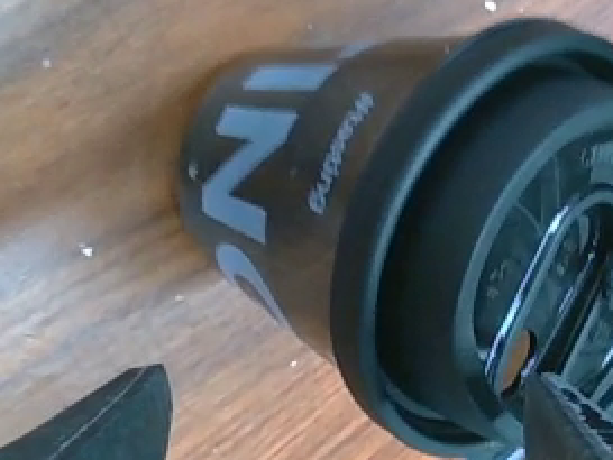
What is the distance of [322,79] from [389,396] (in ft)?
0.220

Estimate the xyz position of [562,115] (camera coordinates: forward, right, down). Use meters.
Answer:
(0.147, 0.044, -0.020)

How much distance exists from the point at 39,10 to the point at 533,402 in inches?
5.54

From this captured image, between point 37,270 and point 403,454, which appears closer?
point 37,270

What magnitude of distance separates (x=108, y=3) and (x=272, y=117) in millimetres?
54

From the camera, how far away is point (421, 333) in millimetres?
149

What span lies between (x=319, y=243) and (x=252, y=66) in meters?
0.072

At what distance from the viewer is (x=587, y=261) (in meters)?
0.161

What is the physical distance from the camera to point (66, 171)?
0.216 metres

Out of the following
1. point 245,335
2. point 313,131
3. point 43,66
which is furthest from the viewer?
point 245,335

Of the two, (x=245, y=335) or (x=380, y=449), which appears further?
(x=380, y=449)

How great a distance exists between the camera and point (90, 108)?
215 mm

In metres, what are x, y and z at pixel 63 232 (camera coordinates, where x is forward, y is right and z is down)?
(0.219, -0.058, 0.001)

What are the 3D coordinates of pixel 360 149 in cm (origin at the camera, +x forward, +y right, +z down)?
(15.8, 1.0, -1.5)

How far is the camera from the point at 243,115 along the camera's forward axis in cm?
20.0

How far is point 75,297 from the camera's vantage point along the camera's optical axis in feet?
0.739

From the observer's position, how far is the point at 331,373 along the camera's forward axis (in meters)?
0.283

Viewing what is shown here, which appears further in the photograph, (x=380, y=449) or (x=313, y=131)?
(x=380, y=449)

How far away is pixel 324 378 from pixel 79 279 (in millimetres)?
91

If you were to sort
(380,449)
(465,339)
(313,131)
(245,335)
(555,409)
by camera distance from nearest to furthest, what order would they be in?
(555,409), (465,339), (313,131), (245,335), (380,449)

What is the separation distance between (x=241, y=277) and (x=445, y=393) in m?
0.065

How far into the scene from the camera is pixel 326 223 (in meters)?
0.161

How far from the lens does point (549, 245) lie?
0.151 m
